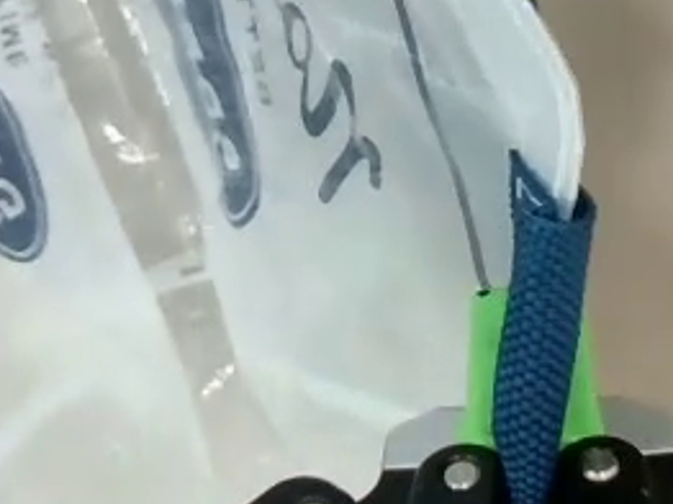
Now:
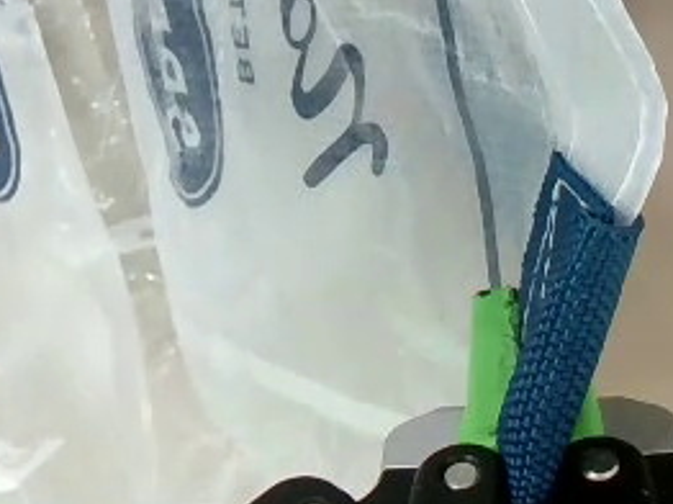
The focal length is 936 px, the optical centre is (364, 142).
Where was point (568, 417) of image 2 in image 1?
on the gripper
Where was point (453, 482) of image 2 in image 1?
on the gripper
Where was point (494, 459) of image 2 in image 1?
on the gripper
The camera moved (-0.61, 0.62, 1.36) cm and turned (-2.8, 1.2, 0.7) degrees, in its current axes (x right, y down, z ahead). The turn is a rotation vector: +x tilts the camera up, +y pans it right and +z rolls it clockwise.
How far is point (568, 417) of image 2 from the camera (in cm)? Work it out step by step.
Same point in image 1: it moves with the camera, so can't triangulate
Depth by eye ~ 11.1 cm
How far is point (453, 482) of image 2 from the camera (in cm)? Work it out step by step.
Same point in image 1: it moves with the camera, so can't triangulate
Depth by eye ~ 10.3 cm
